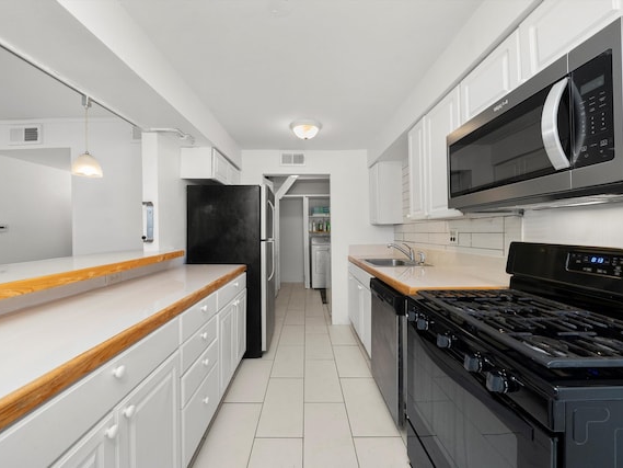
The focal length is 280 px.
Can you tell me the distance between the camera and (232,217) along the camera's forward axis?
2.82 metres

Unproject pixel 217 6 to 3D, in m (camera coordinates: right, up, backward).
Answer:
(-0.47, 1.14, -1.41)

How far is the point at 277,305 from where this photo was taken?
4836 mm

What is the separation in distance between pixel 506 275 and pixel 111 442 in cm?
202

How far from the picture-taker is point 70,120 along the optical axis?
309cm

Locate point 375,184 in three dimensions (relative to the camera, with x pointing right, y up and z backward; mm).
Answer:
(789, 618, -3585)

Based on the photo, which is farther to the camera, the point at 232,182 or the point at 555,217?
the point at 232,182

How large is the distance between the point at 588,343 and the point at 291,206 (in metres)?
6.07

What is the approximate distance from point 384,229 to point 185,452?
3234 millimetres

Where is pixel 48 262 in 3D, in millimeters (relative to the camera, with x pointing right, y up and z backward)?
(-1516, -163, -1607)

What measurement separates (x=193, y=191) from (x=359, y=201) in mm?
2150

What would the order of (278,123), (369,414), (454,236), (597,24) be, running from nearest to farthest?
(597,24)
(369,414)
(454,236)
(278,123)

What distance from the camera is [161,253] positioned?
2168 mm

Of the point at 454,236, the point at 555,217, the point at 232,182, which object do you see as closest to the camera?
the point at 555,217

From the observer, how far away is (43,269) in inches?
52.5

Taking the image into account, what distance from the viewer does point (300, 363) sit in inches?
107

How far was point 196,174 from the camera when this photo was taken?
2805 millimetres

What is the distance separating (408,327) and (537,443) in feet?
2.61

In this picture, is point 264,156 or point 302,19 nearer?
point 302,19

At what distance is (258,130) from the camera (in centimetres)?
313

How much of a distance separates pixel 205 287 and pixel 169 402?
2.06 feet

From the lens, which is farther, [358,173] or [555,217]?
[358,173]

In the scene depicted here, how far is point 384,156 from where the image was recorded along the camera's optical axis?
3203 millimetres
